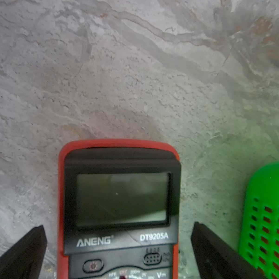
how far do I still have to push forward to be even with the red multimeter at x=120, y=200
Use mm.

13 mm

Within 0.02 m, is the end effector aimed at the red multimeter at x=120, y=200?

yes

